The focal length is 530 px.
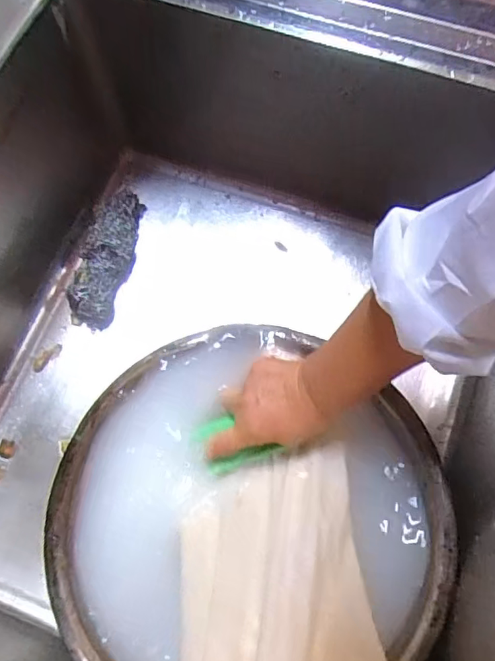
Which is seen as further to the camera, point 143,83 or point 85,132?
point 85,132

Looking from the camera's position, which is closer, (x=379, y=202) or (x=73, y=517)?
(x=73, y=517)

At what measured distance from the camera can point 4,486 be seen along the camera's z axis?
58.5cm

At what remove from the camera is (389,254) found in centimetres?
32.8

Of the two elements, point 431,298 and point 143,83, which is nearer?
point 431,298

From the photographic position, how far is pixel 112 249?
623 millimetres

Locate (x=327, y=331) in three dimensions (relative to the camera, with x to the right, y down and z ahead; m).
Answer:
(0.096, 0.001, 0.634)

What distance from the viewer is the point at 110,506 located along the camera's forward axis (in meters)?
0.47

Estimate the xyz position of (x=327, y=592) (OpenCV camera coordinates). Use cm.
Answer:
(5.5, 17.9, 35.9)

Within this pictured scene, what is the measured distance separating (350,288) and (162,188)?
27.6 cm

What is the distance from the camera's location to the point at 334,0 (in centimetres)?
44.6

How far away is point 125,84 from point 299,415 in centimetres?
40.8

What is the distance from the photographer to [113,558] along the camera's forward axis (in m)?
0.46

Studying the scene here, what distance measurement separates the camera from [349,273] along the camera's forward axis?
65.0 centimetres

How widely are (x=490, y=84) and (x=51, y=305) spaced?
511 mm

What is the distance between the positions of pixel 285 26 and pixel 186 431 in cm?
36.6

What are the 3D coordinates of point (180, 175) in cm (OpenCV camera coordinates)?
(-8.8, -20.2, 69.2)

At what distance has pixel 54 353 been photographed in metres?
0.63

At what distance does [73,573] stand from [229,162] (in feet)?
1.60

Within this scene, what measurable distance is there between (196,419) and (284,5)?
1.233 feet

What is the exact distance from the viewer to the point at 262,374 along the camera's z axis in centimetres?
47.4

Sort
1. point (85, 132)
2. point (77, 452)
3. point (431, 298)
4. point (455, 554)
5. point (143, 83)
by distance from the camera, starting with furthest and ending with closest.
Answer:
1. point (85, 132)
2. point (143, 83)
3. point (77, 452)
4. point (455, 554)
5. point (431, 298)

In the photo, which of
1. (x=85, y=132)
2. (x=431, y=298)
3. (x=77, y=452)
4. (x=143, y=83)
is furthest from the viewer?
(x=85, y=132)
